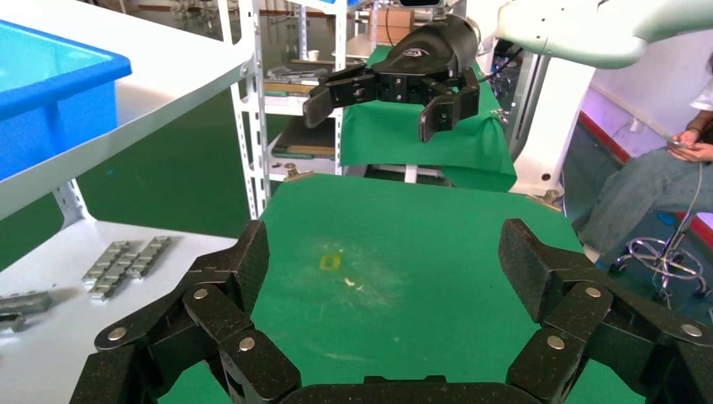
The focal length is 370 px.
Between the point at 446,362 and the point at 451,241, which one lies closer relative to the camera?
the point at 446,362

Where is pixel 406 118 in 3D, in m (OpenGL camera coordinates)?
(0.172, 0.309, -1.282)

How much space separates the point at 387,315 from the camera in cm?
50.6

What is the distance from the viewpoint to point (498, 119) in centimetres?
127.5

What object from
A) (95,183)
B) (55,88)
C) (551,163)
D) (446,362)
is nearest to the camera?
(55,88)

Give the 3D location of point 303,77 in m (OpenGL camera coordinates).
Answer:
(-0.250, 0.604, -1.714)

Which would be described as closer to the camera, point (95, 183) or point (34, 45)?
point (34, 45)

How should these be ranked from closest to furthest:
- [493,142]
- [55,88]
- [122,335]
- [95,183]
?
[122,335] < [55,88] < [493,142] < [95,183]

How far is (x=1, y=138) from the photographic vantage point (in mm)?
249

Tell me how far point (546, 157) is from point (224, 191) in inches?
70.49

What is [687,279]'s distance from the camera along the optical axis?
176.3cm

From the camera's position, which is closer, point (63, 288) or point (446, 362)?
point (446, 362)

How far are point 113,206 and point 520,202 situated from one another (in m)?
2.128

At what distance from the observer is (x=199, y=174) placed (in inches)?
92.40

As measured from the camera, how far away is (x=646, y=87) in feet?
8.925

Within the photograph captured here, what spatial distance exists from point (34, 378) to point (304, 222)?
0.452 m

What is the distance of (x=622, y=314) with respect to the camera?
0.103 m

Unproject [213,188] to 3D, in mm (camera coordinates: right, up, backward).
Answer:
(-883, 113, -2238)

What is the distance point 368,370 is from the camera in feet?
1.430

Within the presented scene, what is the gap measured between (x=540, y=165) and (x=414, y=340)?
63.37 inches

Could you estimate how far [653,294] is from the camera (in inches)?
69.15

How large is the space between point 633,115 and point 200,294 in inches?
137.99

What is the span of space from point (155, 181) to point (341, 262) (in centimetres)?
209.1
